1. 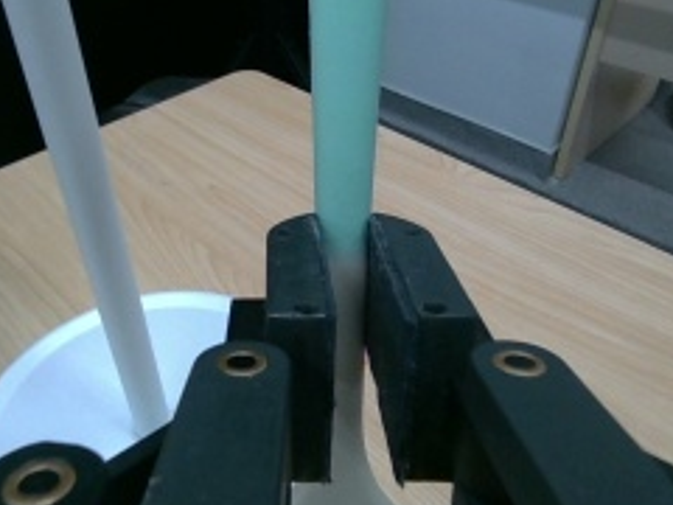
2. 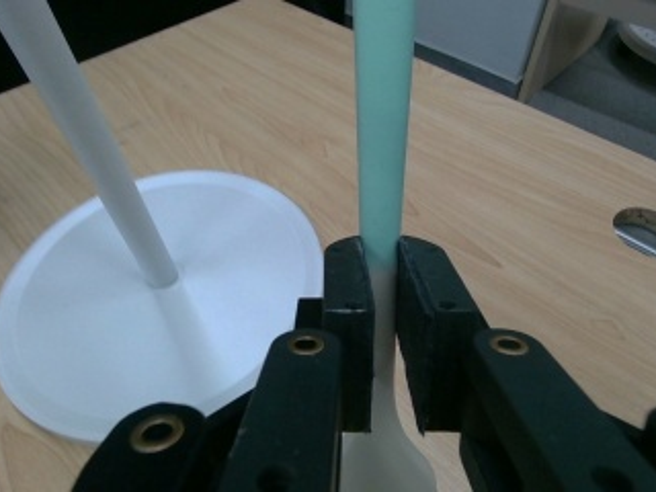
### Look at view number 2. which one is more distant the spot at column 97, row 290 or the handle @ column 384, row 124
spot at column 97, row 290

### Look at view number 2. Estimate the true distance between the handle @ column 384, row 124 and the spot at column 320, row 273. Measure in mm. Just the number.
213

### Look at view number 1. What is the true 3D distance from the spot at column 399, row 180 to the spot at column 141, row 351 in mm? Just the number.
309

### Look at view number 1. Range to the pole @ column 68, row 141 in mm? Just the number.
198

